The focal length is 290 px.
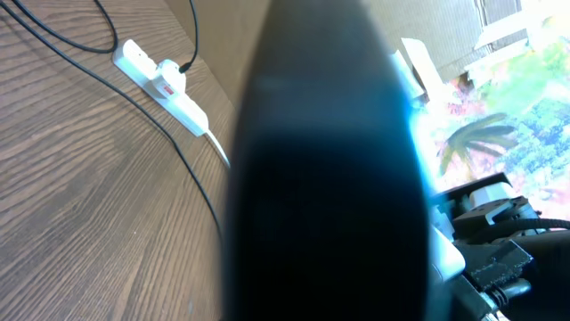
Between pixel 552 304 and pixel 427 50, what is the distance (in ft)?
2.80

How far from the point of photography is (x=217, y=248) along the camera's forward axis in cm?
48.0

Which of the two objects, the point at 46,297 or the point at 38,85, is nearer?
the point at 46,297

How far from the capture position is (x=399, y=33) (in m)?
0.82

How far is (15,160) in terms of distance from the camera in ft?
0.83

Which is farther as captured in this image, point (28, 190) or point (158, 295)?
point (158, 295)

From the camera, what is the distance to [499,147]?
102.5cm

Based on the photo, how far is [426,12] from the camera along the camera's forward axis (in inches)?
31.42

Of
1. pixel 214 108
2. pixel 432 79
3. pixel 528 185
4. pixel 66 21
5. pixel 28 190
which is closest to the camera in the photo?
pixel 28 190

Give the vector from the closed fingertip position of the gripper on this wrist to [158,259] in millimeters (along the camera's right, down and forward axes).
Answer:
(-155, 87, 256)

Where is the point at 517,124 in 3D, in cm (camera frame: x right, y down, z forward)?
(79.2, -12.5, 98.1)

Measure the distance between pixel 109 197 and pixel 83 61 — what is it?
0.651 ft

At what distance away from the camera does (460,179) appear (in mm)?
1090

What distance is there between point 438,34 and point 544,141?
0.59 meters

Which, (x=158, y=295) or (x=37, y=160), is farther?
(x=158, y=295)

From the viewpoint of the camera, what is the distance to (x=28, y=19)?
13.15 inches

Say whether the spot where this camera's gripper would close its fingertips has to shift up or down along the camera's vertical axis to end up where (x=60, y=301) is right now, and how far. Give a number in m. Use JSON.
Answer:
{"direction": "down", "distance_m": 0.083}

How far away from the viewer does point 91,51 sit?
0.41 m

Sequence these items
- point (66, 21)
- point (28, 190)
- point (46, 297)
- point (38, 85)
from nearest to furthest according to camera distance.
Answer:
1. point (46, 297)
2. point (28, 190)
3. point (38, 85)
4. point (66, 21)

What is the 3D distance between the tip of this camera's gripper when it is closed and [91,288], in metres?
0.26

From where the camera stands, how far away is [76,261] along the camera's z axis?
262 millimetres

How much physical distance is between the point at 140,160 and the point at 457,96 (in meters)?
0.94

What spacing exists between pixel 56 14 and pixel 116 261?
33.3 cm

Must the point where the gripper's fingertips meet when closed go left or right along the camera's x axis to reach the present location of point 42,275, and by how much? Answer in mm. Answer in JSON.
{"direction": "left", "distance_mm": 198}

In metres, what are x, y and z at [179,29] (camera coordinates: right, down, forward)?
(-0.283, -0.349, 0.766)

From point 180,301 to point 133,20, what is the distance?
0.52m

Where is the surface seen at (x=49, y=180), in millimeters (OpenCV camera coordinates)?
(-225, 19, 273)
